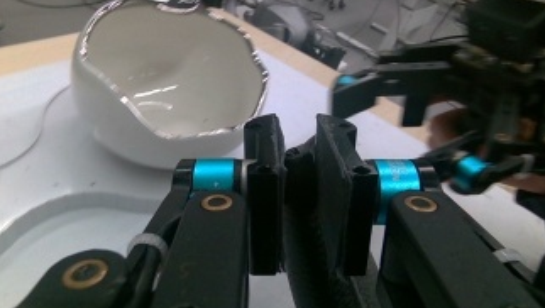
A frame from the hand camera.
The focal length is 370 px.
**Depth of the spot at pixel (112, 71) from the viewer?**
roughly 10.4 inches

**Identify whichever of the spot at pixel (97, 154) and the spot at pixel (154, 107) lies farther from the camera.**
the spot at pixel (154, 107)

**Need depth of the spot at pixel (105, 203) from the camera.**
roughly 9.6 inches

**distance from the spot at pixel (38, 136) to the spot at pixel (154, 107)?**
roughly 3.4 inches

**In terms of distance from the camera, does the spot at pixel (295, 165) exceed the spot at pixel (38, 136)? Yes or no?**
no

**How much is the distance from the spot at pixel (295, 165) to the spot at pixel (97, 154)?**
roughly 7.9 inches

